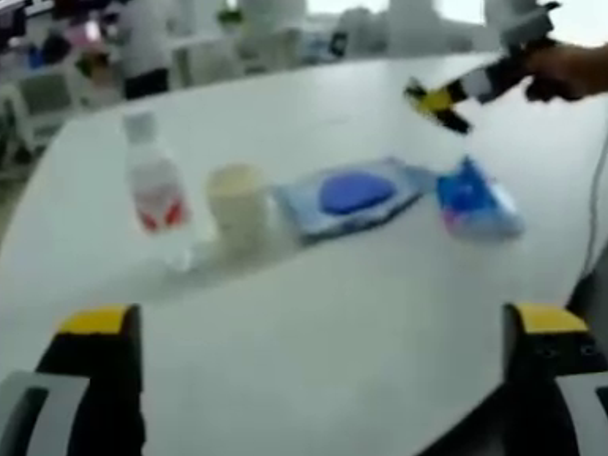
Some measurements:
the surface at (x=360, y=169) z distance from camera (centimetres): 49.8
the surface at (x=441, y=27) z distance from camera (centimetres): 165.4
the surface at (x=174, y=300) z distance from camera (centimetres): 31.8
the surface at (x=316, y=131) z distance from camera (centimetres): 66.0
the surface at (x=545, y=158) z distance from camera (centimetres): 51.9
